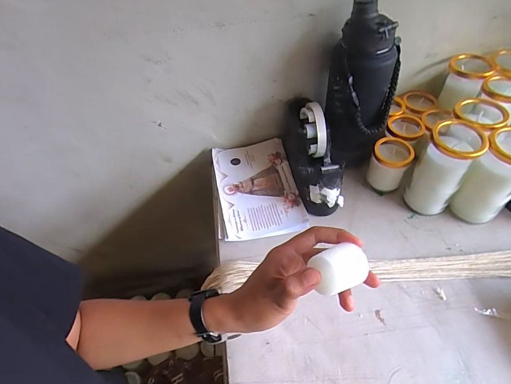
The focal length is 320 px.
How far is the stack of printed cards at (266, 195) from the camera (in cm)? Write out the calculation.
Edge pixels: (249, 145), (265, 237)
True size: about 16.8 cm
Size in the image = sqrt((265 - 249)^2 + (237 - 145)^2) = 93 px
Distance = focal length * true size / size in the image = 320 * 16.8 / 93 = 57.8 cm
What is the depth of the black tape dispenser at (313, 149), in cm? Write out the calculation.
Edge pixels: (292, 98), (331, 214)
True size: about 20.7 cm
Size in the image = sqrt((331 - 292)^2 + (214 - 98)^2) = 122 px
Distance = focal length * true size / size in the image = 320 * 20.7 / 122 = 54.3 cm
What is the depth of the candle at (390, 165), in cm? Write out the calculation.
Edge pixels: (403, 140), (378, 192)
True size: about 9.8 cm
Size in the image = sqrt((403 - 378)^2 + (192 - 140)^2) = 58 px
Distance = focal length * true size / size in the image = 320 * 9.8 / 58 = 54.1 cm
